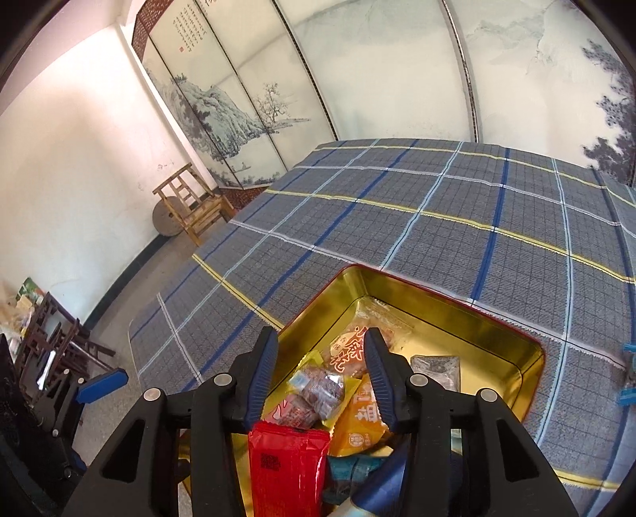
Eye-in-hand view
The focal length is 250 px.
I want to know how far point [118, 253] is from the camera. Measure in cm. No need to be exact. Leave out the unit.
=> 214
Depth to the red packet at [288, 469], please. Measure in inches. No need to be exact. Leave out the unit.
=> 4
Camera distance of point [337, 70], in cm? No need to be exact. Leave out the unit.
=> 56
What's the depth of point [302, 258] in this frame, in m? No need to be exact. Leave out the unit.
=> 0.31
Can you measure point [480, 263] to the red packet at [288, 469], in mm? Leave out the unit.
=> 242
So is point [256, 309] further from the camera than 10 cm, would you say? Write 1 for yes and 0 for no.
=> 1
